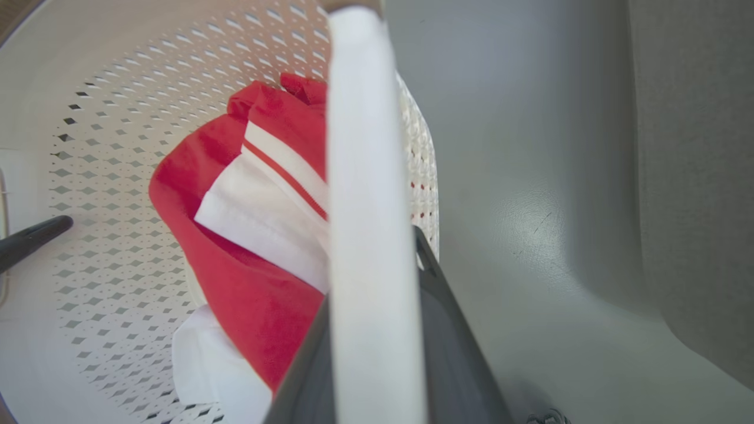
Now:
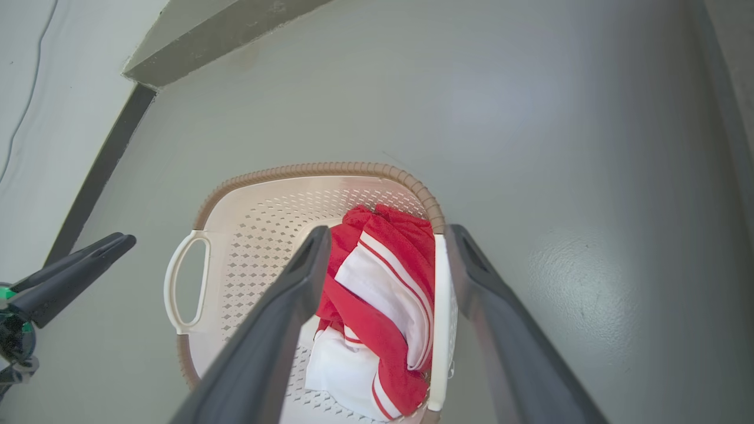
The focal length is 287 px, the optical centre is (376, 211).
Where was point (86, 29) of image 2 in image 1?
out of view
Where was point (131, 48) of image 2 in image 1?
out of view
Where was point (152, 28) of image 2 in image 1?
out of view
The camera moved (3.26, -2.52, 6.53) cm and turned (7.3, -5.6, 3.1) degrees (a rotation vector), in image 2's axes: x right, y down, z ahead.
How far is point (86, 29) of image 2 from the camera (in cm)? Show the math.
Same point in image 1: out of view, so can't triangulate
Depth by eye ≈ 57.4 cm
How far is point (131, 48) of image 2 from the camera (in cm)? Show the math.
Same point in image 1: out of view, so can't triangulate
Depth by eye ≈ 64.7 cm
